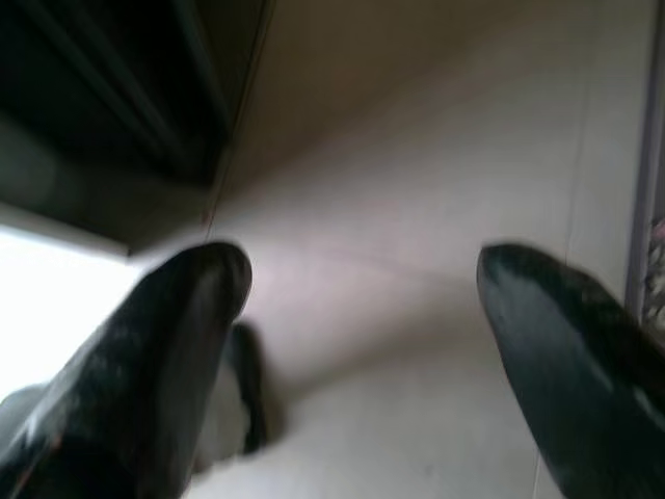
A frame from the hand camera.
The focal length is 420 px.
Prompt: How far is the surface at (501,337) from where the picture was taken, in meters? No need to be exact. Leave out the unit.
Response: 0.09

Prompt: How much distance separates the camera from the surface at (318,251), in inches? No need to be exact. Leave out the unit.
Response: 26

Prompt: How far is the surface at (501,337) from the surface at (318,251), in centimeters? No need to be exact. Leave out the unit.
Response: 57

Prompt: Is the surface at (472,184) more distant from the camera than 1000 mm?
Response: No

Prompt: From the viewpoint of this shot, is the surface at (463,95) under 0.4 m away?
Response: No

